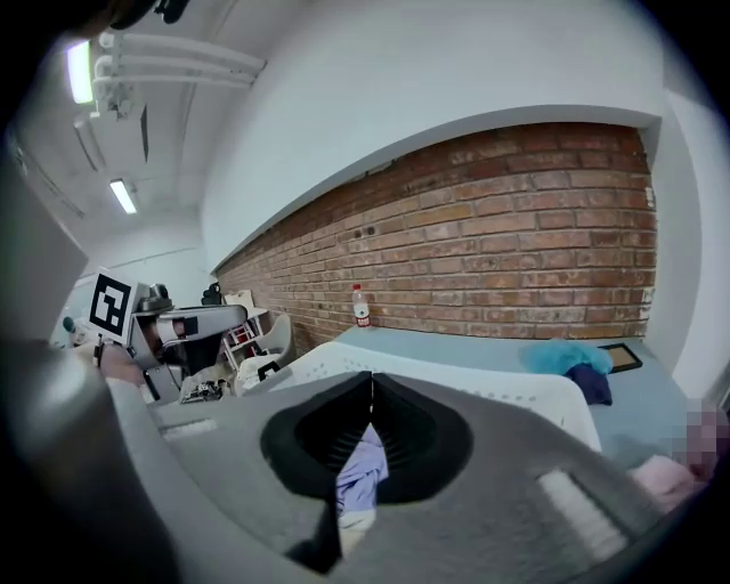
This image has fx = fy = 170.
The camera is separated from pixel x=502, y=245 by 44.8 cm.
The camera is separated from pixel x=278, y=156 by 73.4 cm.
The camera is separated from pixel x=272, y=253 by 127.1 cm.
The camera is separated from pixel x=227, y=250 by 165.3 cm.
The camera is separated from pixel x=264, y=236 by 128.9 cm.
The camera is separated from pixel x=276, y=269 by 128.4 cm.
